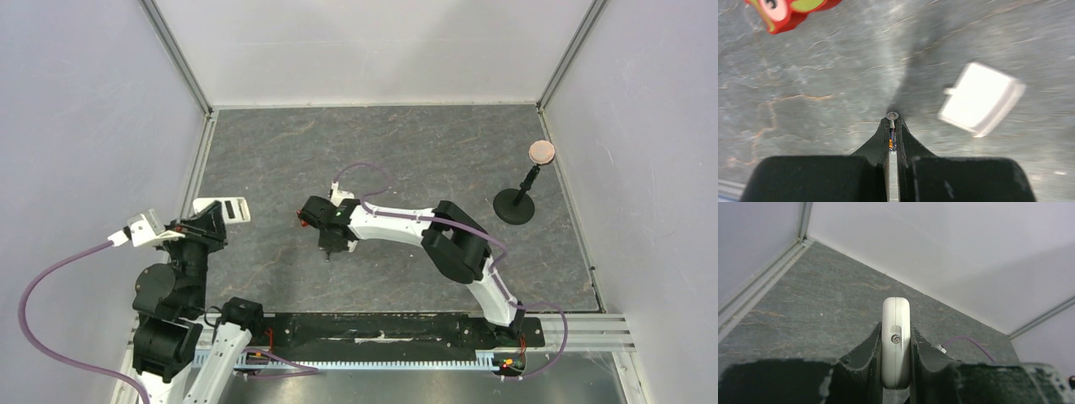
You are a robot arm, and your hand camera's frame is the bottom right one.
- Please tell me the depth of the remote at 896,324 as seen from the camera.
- 10.5 cm
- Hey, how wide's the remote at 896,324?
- 1.6 cm
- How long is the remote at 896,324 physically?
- 5.3 cm
